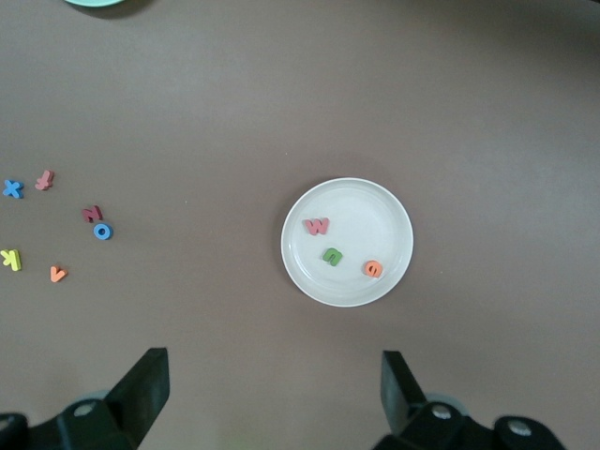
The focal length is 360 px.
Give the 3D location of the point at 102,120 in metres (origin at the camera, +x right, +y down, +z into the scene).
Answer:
(-0.298, -0.158, 0.537)

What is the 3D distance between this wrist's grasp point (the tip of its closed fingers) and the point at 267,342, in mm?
457

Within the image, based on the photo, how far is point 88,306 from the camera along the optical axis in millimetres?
591

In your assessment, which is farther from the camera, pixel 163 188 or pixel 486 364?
pixel 486 364

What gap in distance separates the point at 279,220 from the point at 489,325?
38.3 cm

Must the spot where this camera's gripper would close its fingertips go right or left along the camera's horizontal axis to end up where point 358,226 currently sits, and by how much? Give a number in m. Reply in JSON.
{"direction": "right", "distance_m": 0.097}

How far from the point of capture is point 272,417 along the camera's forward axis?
2.046 ft

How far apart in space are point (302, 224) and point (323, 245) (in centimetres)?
4.7

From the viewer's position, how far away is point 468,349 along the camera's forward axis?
597mm

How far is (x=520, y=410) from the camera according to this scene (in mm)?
615

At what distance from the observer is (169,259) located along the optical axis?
0.57m

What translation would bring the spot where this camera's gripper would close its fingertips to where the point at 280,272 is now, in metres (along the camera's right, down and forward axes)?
(-0.023, 0.013, 0.414)

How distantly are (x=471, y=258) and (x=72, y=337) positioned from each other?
665mm

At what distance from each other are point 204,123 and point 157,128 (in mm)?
73

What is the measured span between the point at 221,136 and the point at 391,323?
39.9 centimetres

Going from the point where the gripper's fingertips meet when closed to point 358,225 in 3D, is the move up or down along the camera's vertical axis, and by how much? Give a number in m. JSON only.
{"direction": "up", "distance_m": 0.061}

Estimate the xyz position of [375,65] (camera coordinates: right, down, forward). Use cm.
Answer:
(10.5, -23.3, 52.0)

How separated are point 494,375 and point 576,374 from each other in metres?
0.14

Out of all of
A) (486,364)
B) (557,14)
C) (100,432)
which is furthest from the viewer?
(486,364)

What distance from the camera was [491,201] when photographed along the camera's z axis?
21.79 inches

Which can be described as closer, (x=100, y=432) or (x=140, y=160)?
(x=100, y=432)

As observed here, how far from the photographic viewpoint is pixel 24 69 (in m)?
0.53

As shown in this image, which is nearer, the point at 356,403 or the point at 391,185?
the point at 391,185

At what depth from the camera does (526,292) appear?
579 mm

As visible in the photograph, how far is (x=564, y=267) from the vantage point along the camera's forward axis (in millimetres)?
571

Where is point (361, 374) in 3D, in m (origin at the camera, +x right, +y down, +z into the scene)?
(0.099, 0.249, 0.607)

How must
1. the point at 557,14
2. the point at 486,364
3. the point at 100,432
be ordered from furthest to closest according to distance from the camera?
the point at 486,364 > the point at 557,14 > the point at 100,432
